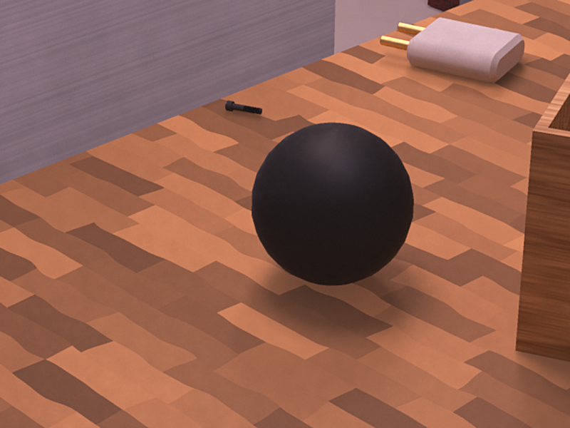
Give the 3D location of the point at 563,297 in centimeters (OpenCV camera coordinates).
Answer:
(9.6, 2.9, 65.8)

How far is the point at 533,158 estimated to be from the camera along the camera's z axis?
63.9cm

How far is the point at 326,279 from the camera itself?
2.281ft

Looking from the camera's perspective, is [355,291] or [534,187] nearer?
[534,187]

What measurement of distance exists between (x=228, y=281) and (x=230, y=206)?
61mm

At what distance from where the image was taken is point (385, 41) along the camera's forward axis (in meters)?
0.90

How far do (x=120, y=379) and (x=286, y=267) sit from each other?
8.0 centimetres

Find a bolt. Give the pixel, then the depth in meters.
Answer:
[241, 108], 0.846 meters

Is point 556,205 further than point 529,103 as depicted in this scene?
No

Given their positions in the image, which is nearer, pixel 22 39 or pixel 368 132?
pixel 368 132

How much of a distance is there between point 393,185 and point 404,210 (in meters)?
0.01

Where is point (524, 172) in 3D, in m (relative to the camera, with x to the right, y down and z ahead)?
(0.101, -0.017, 0.799)

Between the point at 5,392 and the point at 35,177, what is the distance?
0.533ft

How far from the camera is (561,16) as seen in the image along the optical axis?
95.5 centimetres

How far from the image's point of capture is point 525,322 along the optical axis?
668 millimetres

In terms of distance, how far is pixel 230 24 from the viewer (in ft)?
3.61

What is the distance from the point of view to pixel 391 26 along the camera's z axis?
2711 millimetres

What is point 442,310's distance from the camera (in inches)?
27.50
